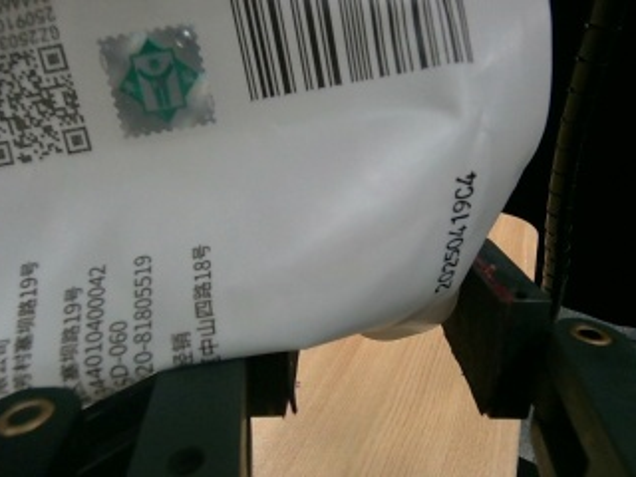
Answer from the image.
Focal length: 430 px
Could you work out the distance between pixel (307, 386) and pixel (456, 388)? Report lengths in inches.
approx. 3.1 inches
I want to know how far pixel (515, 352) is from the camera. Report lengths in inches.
approx. 2.8 inches
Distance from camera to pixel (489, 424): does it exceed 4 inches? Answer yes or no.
yes
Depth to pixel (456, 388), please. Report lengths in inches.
approx. 8.9 inches
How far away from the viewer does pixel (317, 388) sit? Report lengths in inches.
approx. 8.6 inches
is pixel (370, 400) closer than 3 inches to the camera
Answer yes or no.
no
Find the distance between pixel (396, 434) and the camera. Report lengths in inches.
approx. 7.9 inches
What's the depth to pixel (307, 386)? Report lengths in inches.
approx. 8.6 inches
